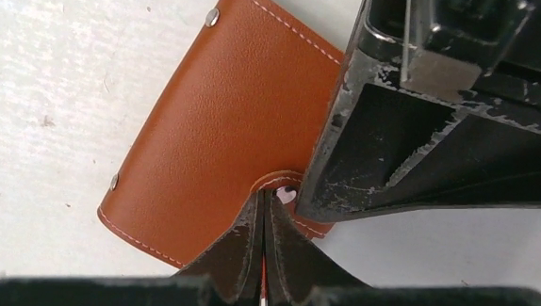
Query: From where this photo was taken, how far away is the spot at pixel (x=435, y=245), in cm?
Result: Approximately 18.4 cm
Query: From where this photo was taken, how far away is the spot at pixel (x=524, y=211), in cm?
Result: Approximately 17.9 cm
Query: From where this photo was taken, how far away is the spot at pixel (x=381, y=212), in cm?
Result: Approximately 13.1 cm
